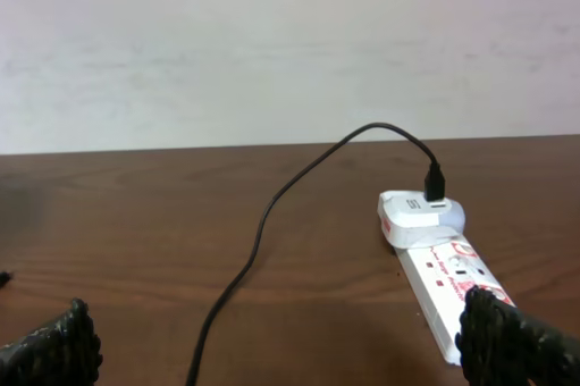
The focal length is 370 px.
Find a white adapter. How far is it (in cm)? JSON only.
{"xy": [422, 225], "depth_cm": 32.0}
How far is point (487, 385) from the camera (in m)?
0.09
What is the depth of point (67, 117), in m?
0.61
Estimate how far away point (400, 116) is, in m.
0.59
